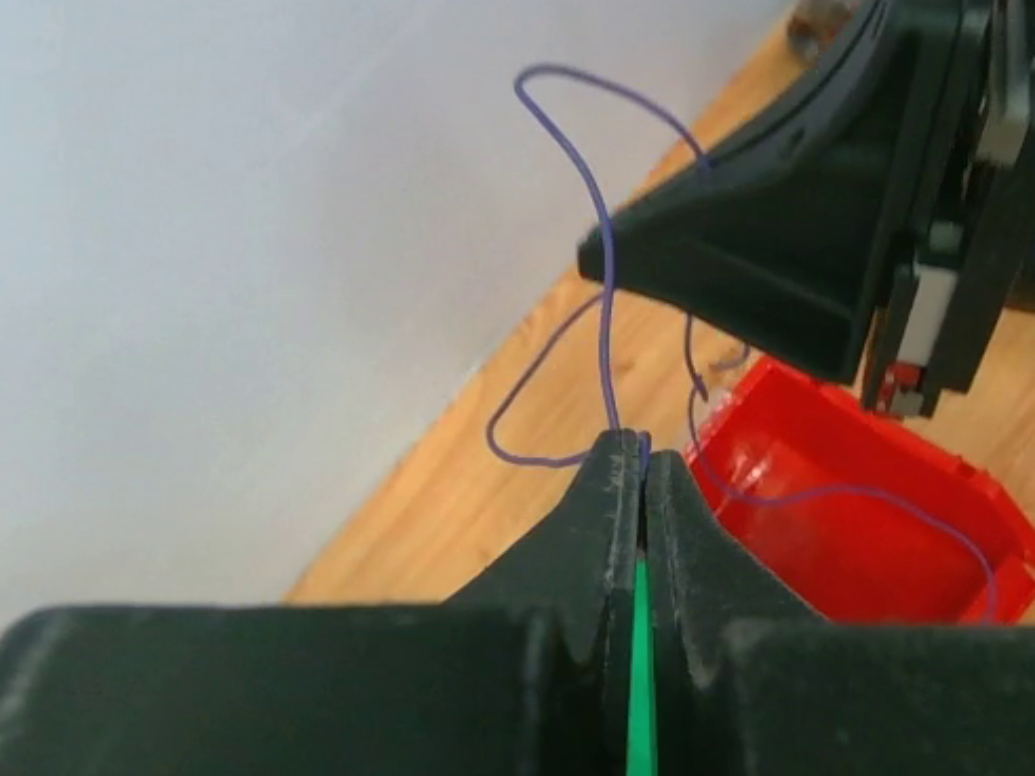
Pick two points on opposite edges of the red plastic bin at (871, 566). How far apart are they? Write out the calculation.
True size ≈ 18.2 cm
Edge pixels: (705, 428), (1023, 611)
Size in pixels = √((1023 - 705)² + (611 - 428)²) = 367 px
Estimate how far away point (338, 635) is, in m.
0.034
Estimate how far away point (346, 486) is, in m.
0.590
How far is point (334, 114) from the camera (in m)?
0.452
